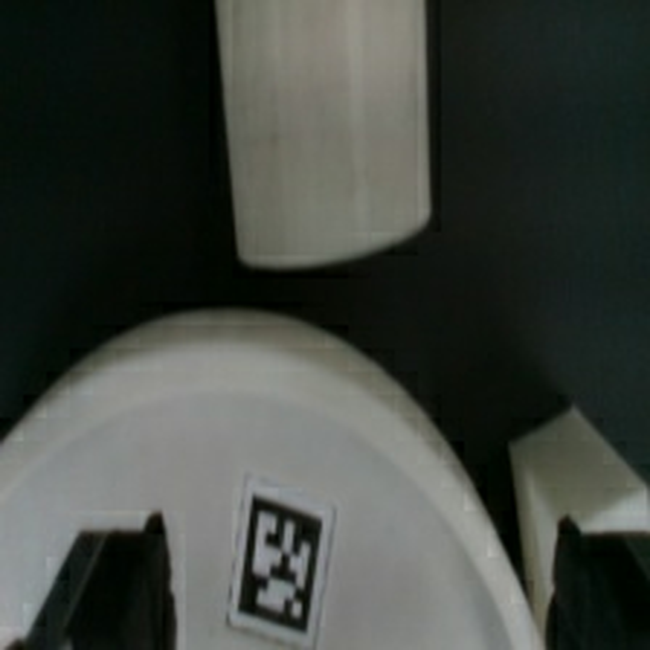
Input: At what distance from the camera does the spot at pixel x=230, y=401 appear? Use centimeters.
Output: Roughly 12.0cm
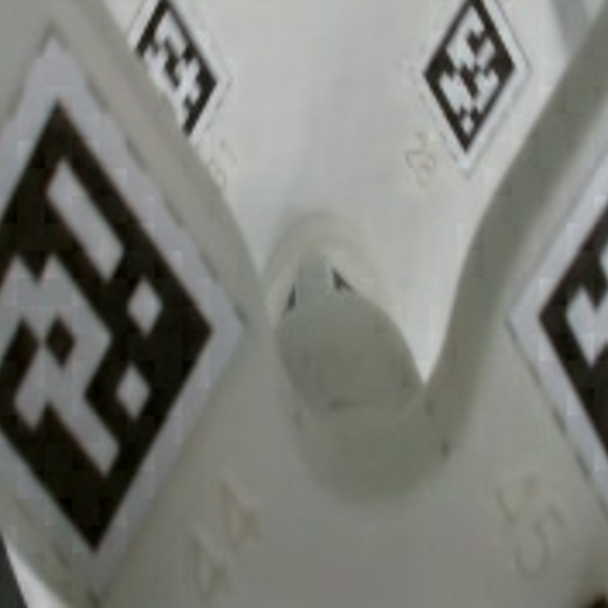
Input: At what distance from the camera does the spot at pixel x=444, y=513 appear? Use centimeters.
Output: Roughly 6.3cm
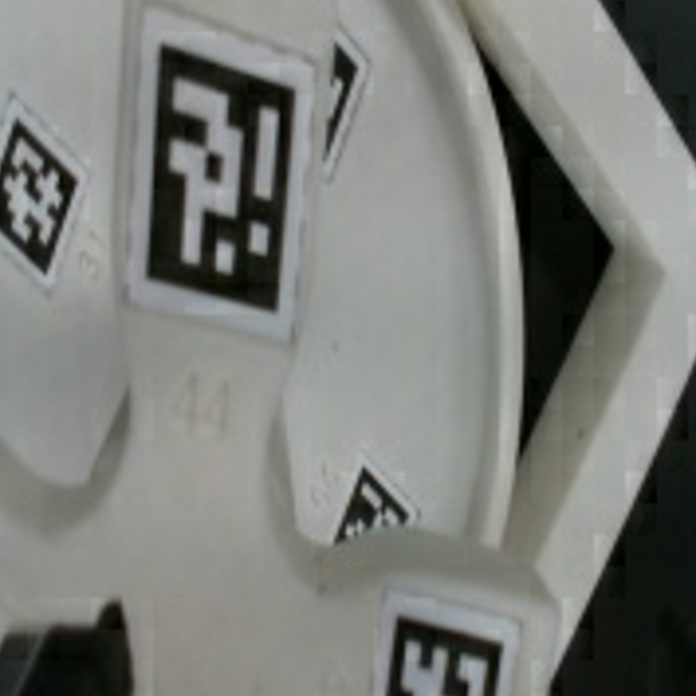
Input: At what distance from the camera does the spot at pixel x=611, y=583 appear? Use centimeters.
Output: Roughly 24.3cm
